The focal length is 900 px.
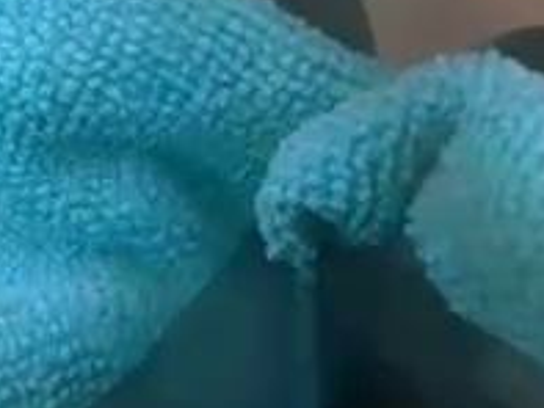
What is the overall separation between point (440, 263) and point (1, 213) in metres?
0.051

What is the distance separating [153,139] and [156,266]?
0.050 ft

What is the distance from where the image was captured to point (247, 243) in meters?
0.101

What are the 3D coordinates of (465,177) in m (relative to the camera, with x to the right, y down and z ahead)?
(0.019, -0.003, 0.091)

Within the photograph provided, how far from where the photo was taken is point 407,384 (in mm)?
71

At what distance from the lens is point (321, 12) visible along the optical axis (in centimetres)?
10.6

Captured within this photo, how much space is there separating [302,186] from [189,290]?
22 millimetres

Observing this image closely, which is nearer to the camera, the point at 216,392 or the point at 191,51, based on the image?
the point at 216,392

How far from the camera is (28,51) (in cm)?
9.7

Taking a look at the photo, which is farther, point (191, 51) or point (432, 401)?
point (191, 51)

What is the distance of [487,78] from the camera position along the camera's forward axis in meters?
0.093

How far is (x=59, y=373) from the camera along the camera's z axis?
0.096 metres

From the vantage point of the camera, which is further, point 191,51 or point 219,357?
point 191,51

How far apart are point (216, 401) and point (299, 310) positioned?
0.086 ft

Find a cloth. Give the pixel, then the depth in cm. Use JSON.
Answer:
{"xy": [12, 130], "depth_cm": 10.0}

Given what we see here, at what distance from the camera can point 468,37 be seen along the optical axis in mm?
130

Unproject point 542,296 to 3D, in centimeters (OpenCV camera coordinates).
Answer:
(2.5, 0.8, 8.6)

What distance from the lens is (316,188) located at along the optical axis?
0.093 m
